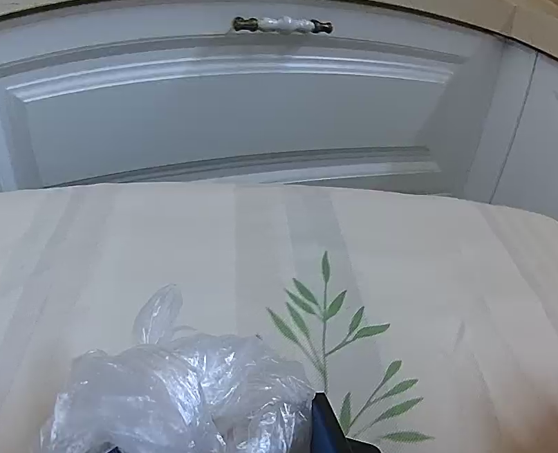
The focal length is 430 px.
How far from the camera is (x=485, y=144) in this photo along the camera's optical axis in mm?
701

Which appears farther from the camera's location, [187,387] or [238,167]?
[238,167]

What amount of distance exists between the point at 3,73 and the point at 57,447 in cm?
43.8

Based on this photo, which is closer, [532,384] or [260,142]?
[532,384]

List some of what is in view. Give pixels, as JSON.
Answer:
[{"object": "crumpled clear plastic bag", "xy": [186, 414]}]

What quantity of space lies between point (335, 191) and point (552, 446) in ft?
0.677

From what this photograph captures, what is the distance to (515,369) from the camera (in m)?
0.178

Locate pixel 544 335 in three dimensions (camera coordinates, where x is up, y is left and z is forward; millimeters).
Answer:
(-52, -152, 200)

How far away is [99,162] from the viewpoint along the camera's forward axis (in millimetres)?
473

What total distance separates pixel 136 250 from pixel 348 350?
0.122 m

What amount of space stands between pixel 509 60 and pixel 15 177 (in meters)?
0.758

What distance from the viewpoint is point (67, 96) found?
0.412 meters

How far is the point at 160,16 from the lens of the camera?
1.324ft

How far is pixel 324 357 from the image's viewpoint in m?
0.173

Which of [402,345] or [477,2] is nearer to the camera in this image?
[402,345]

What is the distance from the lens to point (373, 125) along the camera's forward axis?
1.985ft

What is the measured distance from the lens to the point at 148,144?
19.14 inches

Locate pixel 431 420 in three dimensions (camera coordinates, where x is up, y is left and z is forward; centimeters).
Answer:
(-7.5, -6.5, 15.2)
